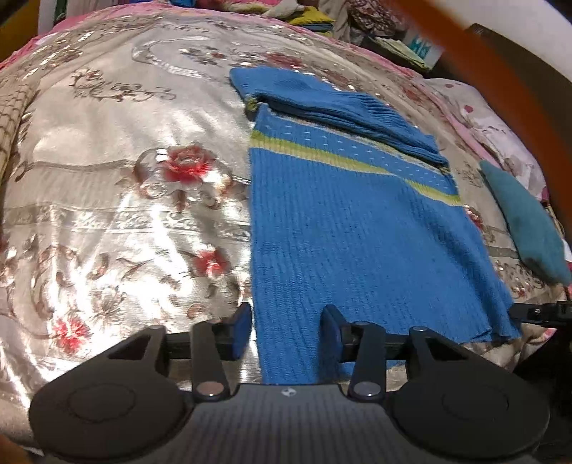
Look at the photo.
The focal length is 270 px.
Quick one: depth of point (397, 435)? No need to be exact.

About 0.04 m

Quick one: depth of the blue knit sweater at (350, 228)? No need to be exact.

About 0.22 m

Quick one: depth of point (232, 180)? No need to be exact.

About 0.21 m

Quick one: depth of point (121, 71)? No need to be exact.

About 0.25 m

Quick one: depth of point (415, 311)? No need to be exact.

About 0.20 m

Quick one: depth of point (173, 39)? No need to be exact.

About 0.37 m

